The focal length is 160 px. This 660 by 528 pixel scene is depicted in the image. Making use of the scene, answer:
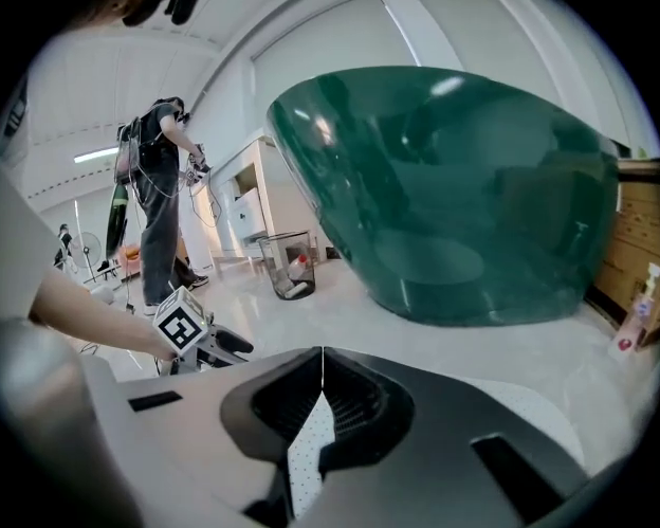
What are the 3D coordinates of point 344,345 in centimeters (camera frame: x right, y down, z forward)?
(3.6, 20.0, 36.6)

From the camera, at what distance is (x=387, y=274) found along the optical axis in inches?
15.26

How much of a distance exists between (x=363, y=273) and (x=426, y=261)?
189 mm

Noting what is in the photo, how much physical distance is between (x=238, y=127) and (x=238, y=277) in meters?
1.52

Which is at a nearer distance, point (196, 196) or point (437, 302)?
point (437, 302)

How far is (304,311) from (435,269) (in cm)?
42.0

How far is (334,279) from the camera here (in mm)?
772

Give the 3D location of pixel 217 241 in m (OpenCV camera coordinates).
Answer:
(-0.858, -0.173, 1.064)

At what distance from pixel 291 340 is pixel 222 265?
1557 millimetres

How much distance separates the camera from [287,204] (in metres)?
0.79

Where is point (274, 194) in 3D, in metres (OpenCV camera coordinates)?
(-0.264, -0.335, 0.707)

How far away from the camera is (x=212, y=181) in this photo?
2.834 feet

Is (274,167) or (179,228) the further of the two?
(179,228)

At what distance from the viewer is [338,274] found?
833 millimetres

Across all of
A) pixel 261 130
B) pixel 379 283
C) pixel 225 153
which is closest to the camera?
pixel 379 283

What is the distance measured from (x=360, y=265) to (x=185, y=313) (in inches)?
15.93

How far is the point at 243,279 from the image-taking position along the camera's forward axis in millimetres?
959

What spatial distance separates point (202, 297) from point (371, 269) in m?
0.93

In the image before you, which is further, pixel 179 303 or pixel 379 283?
pixel 379 283

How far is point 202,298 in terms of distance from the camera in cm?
74.5

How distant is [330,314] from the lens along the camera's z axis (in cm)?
50.0

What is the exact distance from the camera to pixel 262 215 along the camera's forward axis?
72.3cm

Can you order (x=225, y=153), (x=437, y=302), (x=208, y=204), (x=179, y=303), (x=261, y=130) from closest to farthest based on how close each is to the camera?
(x=179, y=303) < (x=437, y=302) < (x=261, y=130) < (x=208, y=204) < (x=225, y=153)
